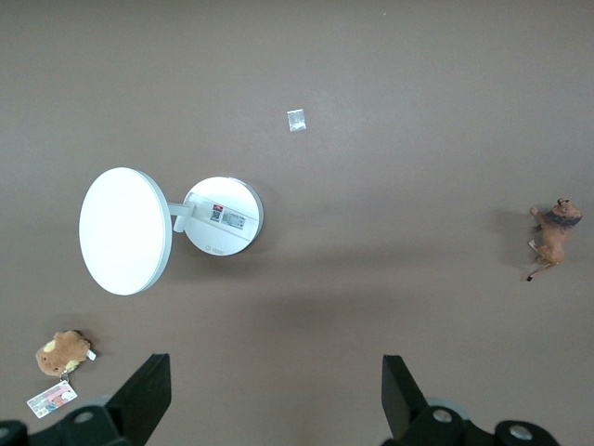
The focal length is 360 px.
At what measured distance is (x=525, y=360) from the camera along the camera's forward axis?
564mm

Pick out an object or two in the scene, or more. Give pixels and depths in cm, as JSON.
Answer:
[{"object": "fuzzy round brown plush", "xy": [62, 353], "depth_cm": 57.8}]

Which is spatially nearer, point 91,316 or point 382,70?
point 382,70

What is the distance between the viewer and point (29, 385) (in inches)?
24.64

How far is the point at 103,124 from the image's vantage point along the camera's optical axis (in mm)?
558

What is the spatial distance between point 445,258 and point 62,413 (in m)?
0.70

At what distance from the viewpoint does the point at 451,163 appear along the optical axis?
1.749ft

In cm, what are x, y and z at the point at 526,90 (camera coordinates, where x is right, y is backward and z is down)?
(32.7, -51.3, -19.6)

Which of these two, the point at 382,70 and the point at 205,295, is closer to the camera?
the point at 382,70

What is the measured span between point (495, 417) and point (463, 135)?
1.488 feet

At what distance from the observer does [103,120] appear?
0.56 metres

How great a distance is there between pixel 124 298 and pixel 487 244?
586 millimetres

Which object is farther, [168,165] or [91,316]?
[91,316]

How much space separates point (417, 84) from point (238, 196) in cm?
30.7

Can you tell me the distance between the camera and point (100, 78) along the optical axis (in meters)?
0.55

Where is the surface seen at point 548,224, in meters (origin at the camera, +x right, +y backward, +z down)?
(0.349, -0.501, -0.004)

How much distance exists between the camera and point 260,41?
1.730 feet

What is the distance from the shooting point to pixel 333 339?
0.58m
